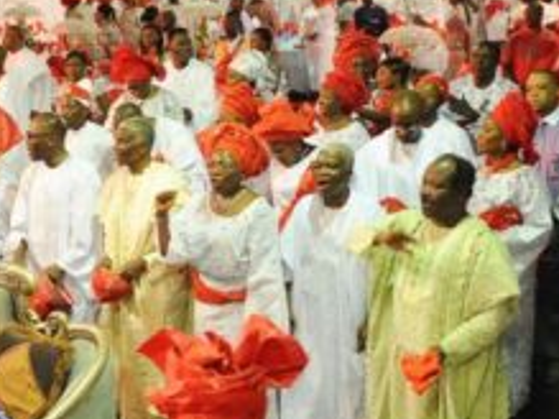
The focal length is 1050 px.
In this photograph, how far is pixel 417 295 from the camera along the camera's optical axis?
4235 mm

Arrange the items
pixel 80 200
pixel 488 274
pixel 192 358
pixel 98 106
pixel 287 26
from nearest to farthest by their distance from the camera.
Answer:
pixel 192 358 → pixel 488 274 → pixel 80 200 → pixel 98 106 → pixel 287 26

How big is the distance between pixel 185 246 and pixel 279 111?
976mm

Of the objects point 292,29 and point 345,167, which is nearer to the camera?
point 345,167

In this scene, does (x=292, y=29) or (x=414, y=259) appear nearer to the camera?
(x=414, y=259)

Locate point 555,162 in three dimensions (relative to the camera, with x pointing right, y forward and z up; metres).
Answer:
(1.62, 6.71, 0.27)

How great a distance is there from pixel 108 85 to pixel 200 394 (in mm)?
7408

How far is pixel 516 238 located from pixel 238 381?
3428 millimetres

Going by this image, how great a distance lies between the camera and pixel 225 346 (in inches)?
87.3

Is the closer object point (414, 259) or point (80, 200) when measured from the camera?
point (414, 259)

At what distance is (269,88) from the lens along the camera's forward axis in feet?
34.5

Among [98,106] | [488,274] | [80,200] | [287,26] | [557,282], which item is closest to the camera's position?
[488,274]

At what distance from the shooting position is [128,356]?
5326 millimetres

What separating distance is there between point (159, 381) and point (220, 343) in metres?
3.17

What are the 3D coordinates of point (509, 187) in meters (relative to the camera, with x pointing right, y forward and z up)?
(1.10, 5.42, 0.10)

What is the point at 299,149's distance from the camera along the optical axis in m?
5.48

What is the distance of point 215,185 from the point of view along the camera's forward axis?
4710 millimetres

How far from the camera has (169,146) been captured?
656 centimetres

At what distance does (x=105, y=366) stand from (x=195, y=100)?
505cm

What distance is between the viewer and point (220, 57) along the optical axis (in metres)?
10.8

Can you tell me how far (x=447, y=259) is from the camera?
13.6ft

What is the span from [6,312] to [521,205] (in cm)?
256

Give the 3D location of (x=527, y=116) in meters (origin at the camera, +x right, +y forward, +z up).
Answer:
(1.26, 5.83, 0.47)
